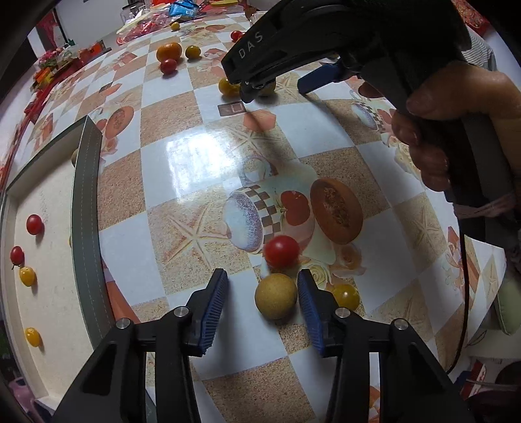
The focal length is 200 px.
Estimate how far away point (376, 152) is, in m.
0.17
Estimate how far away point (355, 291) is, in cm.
11.1
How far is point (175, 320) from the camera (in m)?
0.07
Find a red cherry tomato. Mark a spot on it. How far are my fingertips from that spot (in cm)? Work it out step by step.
Where the fingertips would meet: pixel (262, 274), depth ≈ 13.1 cm
Red cherry tomato: pixel (281, 252), depth ≈ 11.9 cm
Forward = object depth - fingertip depth = 11.9 - 13.1 = -1.2 cm
Right of the fingertips ≈ 1.1 cm
Down from the fingertips ≈ -1.7 cm
Straight-line distance = sqrt(forward^2 + right^2 + down^2) = sqrt((-1.2)^2 + 1.1^2 + (-1.7)^2) = 2.4 cm
